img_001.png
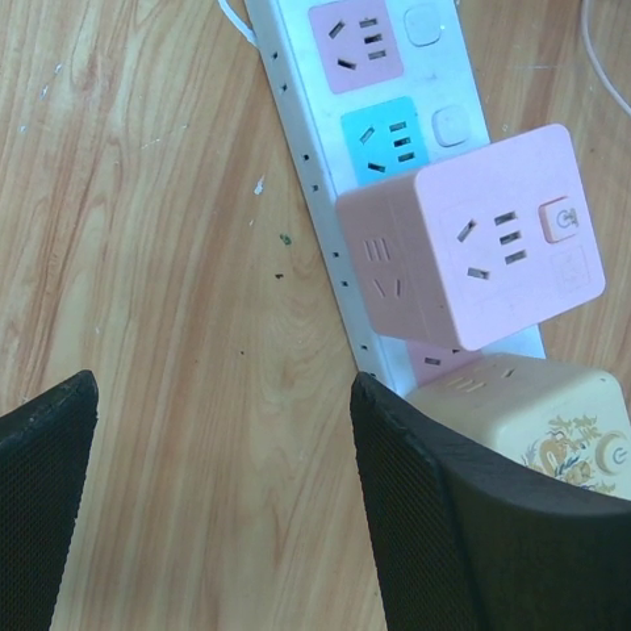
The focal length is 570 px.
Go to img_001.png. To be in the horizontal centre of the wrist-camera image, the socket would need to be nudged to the left.
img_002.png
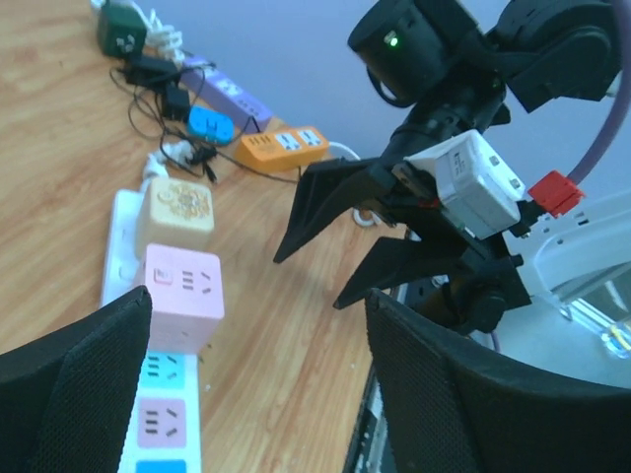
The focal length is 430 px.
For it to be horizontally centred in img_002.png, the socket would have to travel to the right.
